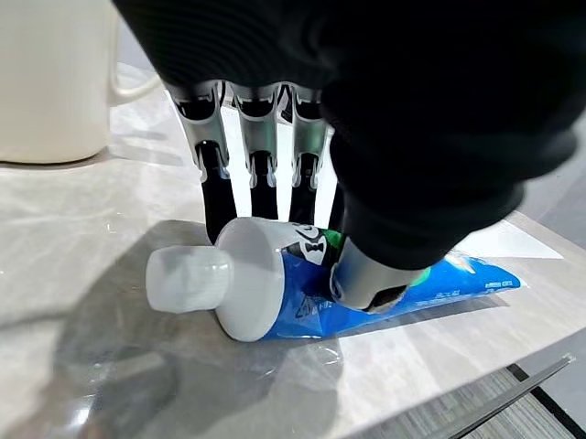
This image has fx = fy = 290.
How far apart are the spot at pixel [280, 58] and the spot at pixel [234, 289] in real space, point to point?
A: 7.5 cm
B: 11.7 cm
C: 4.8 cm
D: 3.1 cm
A

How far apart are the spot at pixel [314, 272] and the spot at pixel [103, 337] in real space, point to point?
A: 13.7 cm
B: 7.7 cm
B

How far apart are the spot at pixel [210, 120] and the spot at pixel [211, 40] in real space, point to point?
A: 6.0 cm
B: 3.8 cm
A

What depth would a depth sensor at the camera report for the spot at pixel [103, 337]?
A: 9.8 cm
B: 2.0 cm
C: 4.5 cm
A

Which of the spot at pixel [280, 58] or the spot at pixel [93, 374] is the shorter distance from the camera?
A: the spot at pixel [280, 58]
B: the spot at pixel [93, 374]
A

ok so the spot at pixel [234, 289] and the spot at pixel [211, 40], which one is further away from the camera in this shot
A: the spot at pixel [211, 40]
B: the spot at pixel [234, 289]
B

